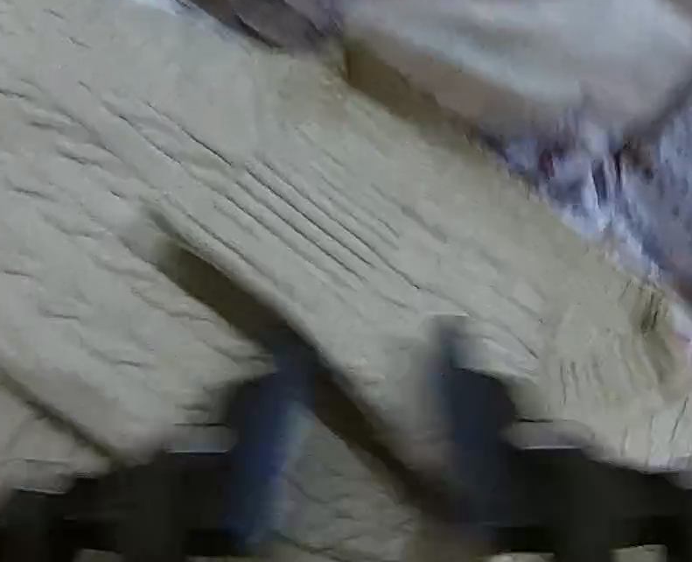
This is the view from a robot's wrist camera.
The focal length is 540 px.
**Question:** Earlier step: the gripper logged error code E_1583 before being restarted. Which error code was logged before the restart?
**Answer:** The gripper logged error code E_1583 before the restart.

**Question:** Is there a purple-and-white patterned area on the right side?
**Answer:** Yes, there is

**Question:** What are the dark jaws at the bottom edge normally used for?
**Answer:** Gripping and picking up objects

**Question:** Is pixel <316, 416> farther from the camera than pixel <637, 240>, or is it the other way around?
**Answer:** pixel <637, 240>

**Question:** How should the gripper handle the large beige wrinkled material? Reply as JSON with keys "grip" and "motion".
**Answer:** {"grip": "gentle pinch on an edge or fold", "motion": "slow and smooth, avoiding snags"}

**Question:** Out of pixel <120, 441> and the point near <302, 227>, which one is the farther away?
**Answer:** point near <302, 227>

